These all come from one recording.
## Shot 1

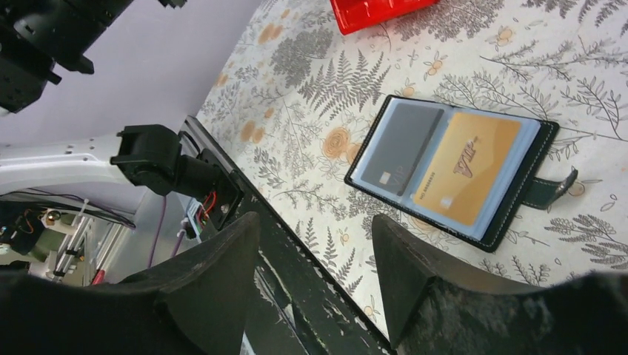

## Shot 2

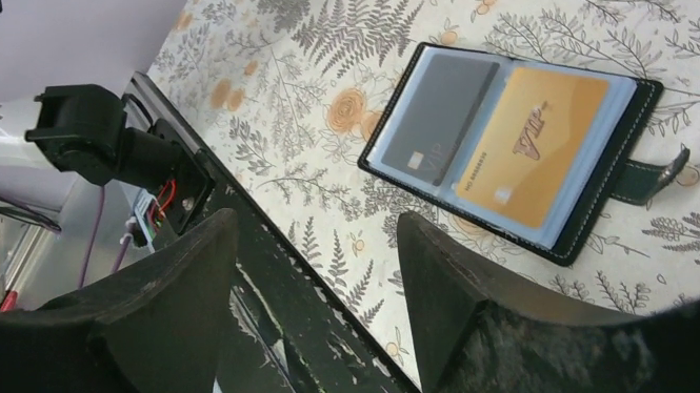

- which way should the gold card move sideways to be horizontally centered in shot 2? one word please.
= left
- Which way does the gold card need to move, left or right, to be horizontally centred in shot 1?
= left
